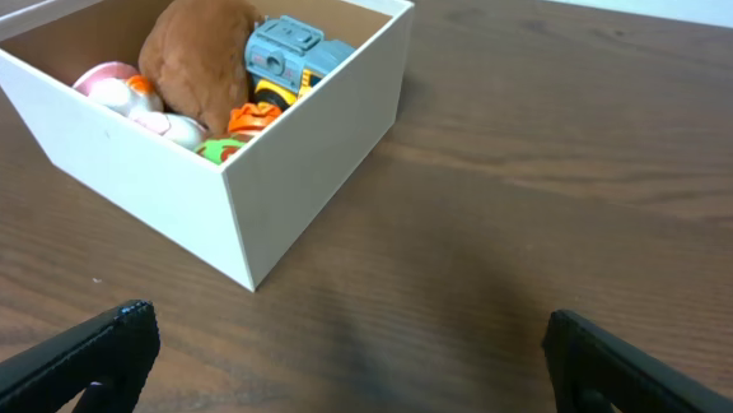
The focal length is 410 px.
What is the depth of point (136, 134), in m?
0.181
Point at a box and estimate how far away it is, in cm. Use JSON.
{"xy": [233, 209], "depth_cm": 18.3}
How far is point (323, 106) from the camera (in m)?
0.216
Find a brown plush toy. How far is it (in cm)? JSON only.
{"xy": [191, 55], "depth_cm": 27.3}
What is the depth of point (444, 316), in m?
0.237
